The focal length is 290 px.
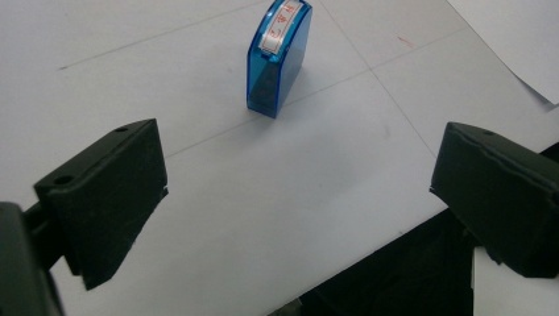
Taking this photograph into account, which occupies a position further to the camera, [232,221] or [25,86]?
[25,86]

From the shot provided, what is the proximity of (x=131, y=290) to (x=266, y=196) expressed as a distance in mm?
86

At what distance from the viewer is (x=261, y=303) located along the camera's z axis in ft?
0.49

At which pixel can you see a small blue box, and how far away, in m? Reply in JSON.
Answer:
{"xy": [277, 57], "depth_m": 0.141}

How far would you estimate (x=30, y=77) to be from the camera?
18.7cm

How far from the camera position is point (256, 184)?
17.2 centimetres

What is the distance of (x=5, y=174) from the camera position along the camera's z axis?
0.536ft

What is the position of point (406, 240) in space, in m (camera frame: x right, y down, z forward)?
(0.086, 0.055, 0.192)

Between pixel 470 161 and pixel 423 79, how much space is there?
15.3cm

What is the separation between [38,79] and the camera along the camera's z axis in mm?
187

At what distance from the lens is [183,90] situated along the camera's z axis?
0.629 feet

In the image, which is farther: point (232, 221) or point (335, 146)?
point (335, 146)

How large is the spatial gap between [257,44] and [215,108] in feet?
0.20

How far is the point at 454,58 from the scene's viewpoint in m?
0.22

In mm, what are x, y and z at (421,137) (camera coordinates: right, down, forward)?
(95, -14, 191)

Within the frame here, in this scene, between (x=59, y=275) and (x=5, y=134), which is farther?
(x=5, y=134)

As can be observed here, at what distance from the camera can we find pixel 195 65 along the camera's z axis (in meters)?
0.20

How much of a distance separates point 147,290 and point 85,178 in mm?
111
